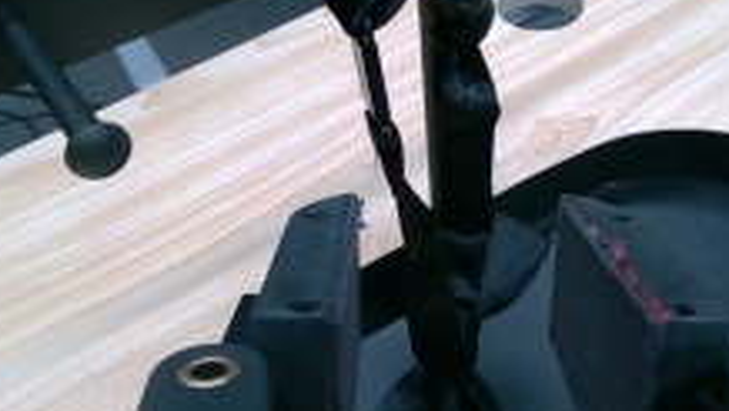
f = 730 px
> From this vantage point, how far off is the black strap at (416, 232)?
17.1 centimetres.
> Give me the depth of the surface at (125, 31).
13.5 centimetres.
> which is deeper the surface at (516, 352) or the surface at (459, 238)
The surface at (516, 352).
> What is the distance between the camera and the surface at (700, 178)?
31.5 centimetres.
> Measure how much further back the surface at (449, 172) is relative to the surface at (459, 55).
2.9 centimetres.
